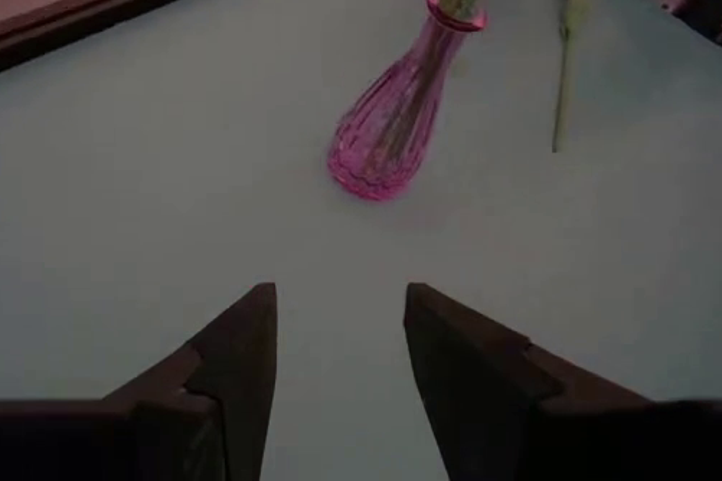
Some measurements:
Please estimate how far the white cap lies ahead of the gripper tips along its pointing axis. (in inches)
The camera can't see the white cap from here.

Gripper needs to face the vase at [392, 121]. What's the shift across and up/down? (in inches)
Shift it 1.9 in to the right and 0.6 in up.

